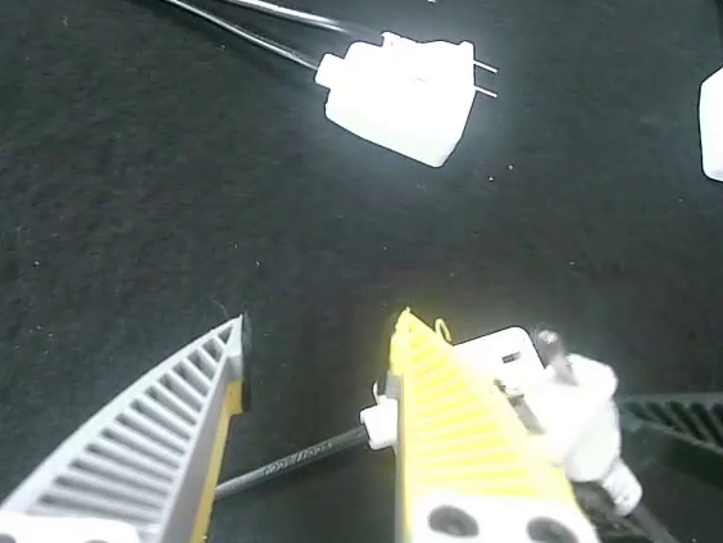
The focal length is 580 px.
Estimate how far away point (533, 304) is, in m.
0.200
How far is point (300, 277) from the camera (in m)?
0.190
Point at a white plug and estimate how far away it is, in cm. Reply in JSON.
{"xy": [403, 94], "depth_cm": 20.0}
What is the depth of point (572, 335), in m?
0.198
